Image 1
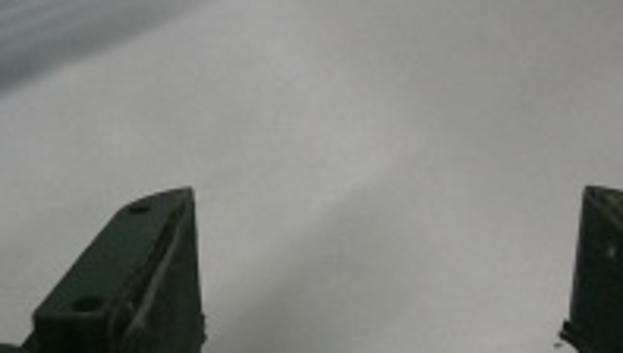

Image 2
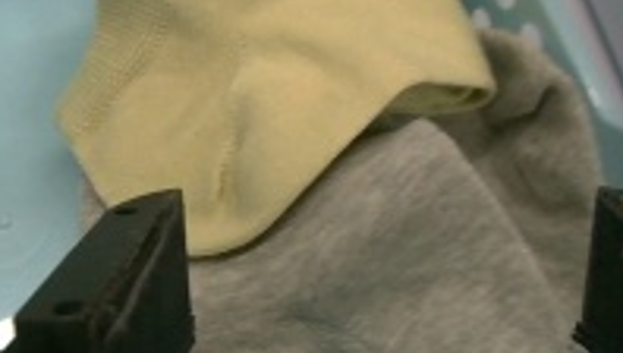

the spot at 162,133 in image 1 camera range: 15.7 cm
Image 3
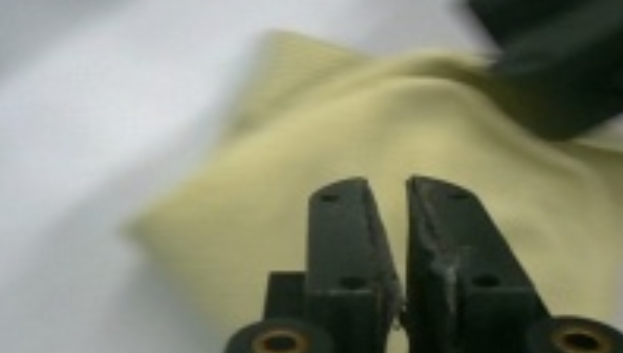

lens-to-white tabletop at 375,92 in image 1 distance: 17.8 cm
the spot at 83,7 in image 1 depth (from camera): 16.9 cm
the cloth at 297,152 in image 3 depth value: 13.8 cm
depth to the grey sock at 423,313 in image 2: 13.4 cm
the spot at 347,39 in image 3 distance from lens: 17.7 cm
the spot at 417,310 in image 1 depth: 15.0 cm
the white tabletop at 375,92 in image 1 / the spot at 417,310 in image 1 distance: 5.9 cm
